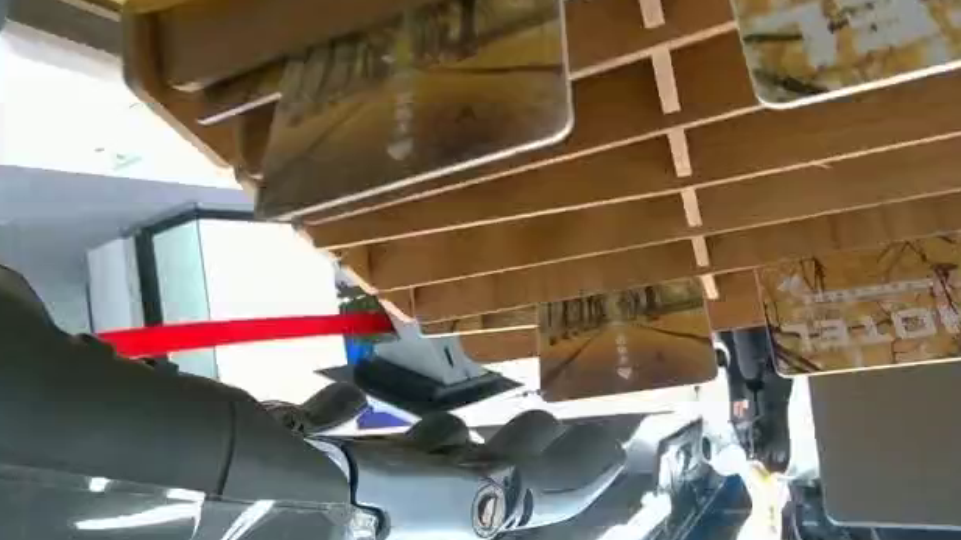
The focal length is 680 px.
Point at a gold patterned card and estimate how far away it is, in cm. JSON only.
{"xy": [879, 307], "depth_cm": 18.4}
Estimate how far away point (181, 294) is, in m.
3.568
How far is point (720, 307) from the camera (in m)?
0.233
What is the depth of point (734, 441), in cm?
196.5
